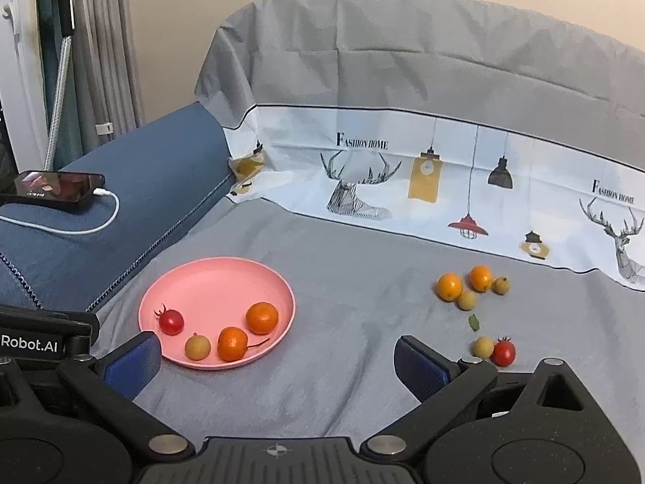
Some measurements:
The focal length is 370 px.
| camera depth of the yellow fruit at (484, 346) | 39.3 centimetres |
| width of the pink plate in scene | 19.7 centimetres |
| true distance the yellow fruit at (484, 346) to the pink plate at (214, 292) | 36.1 centimetres |
